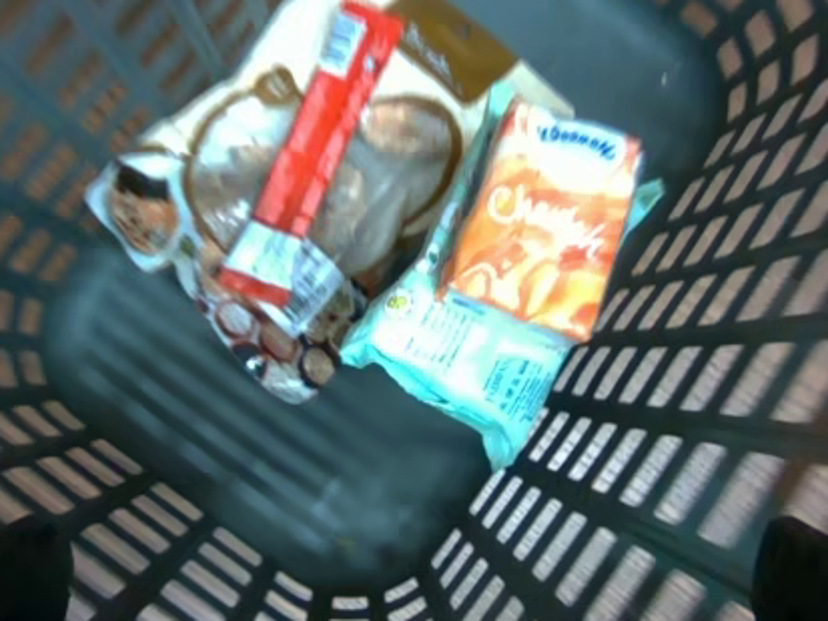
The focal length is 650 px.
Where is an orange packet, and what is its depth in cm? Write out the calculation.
Pixel: (534, 253)
Edges: (480, 192), (619, 244)
Size in pixels = sqrt((619 - 480)^2 + (244 - 192)^2) = 148 px
True size ≈ 5.0 cm
Distance from the camera = focal length * true size / size in pixels = 650 * 5.0 / 148 = 22.0 cm
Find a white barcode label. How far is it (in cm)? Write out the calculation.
Pixel: (347, 31)
Edges: (334, 72), (352, 17)
Size in pixels = sqrt((352 - 334)^2 + (72 - 17)^2) = 58 px
True size ≈ 2.9 cm
Distance from the camera = focal length * true size / size in pixels = 650 * 2.9 / 58 = 32.5 cm
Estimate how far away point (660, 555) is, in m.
0.172
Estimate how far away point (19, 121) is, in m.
0.239
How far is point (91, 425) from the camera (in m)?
0.314
